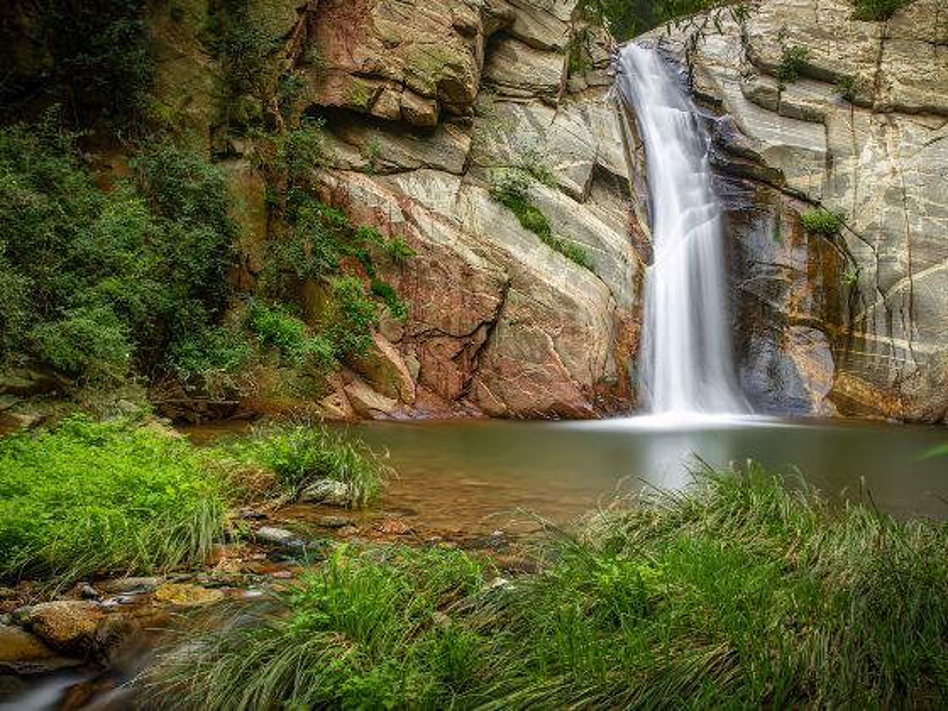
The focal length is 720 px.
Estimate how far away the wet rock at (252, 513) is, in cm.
594.9
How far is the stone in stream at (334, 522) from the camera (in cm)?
599.2
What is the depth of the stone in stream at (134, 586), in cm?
436.3
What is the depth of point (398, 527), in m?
5.941
